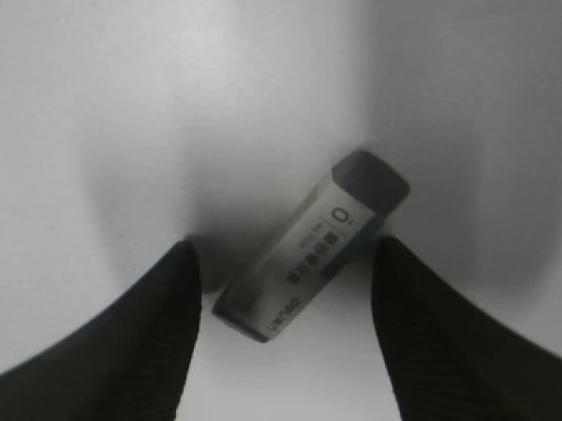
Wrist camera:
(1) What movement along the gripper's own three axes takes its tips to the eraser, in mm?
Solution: right 6 millimetres; up 10 millimetres; back 5 millimetres
